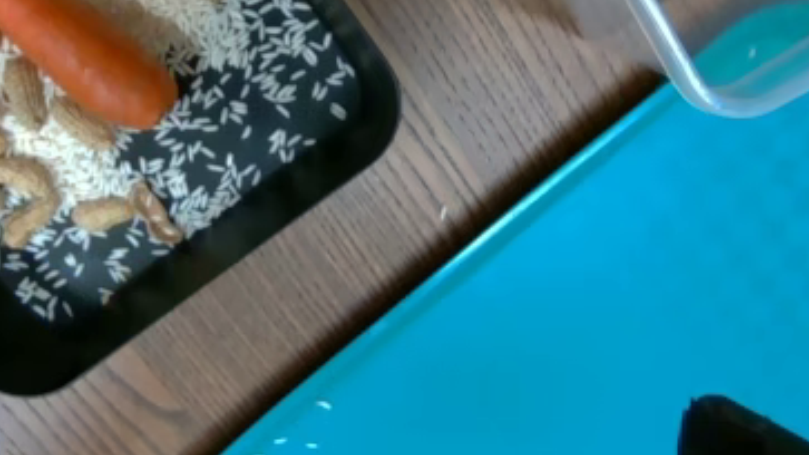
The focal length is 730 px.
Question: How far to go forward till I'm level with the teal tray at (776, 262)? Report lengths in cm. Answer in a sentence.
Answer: Depth-wise, along the approach, the teal tray at (776, 262) lies in front of the fingers by 19 centimetres.

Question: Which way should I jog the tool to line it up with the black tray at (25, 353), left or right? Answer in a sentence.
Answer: With respect to the fingers, the black tray at (25, 353) is located on the left.

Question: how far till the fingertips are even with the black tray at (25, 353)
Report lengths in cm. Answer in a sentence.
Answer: Ignoring sideways offset, the black tray at (25, 353) is ahead of the fingertips along the tool axis by 15 centimetres.

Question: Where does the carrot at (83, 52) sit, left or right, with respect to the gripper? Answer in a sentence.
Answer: Relative to my fingers, the carrot is on my left.

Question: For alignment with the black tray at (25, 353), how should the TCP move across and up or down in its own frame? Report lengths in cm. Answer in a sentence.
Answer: The in-plane displacement from the gripper axis to the black tray at (25, 353) amounts to 12 centimetres left and 12 centimetres down.

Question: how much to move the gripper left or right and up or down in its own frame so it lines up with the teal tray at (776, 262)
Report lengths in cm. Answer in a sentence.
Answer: The in-plane displacement from the gripper axis to the teal tray at (776, 262) amounts to 19 centimetres right and 10 centimetres down.

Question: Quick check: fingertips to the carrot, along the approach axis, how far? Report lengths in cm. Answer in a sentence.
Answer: To be level with the carrot, the gripper must still advance 17 centimetres.

